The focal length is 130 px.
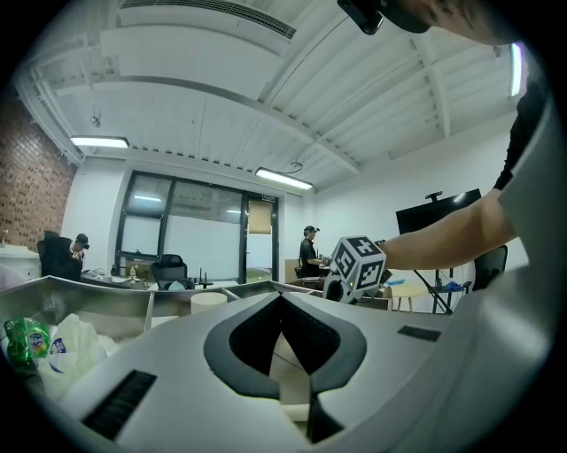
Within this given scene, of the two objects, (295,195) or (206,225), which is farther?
(295,195)

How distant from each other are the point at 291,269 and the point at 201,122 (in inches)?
126.05

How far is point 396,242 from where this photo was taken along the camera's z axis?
226 millimetres

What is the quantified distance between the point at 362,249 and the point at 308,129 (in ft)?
6.979

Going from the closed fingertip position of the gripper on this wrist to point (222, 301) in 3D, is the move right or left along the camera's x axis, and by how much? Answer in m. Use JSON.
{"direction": "left", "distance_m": 0.137}

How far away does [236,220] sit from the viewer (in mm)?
2860

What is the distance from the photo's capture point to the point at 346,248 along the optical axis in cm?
22.6

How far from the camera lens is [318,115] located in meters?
1.473

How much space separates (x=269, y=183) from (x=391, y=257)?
10.101 feet

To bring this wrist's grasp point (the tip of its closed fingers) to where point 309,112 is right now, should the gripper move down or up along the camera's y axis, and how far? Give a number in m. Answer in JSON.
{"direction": "up", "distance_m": 1.575}

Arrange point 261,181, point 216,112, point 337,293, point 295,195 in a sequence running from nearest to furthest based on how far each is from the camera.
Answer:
point 337,293, point 216,112, point 261,181, point 295,195

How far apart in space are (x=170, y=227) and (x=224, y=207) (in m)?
1.155

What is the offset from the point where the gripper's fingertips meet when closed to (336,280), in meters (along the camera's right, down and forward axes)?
(0.115, 0.073, 0.183)

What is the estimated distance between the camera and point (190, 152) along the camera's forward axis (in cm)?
196.1

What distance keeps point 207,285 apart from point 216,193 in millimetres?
1936

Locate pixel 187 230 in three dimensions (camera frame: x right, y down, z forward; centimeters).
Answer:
(-184.2, 6.7, 222.1)

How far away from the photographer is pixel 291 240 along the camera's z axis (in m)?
3.186

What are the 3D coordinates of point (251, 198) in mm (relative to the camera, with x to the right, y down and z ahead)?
(-791, -681, 3108)

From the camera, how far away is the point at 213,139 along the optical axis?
5.871 ft

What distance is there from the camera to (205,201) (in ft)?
8.208

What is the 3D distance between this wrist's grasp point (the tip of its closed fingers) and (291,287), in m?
0.405

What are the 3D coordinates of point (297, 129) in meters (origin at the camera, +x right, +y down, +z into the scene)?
(0.174, -1.310, 1.557)

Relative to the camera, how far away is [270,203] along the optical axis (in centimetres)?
336.6

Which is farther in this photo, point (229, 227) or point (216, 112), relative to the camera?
point (229, 227)

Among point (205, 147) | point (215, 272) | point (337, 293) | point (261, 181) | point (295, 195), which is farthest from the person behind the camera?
point (295, 195)

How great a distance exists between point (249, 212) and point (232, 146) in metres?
1.471

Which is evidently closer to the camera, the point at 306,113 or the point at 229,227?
the point at 306,113
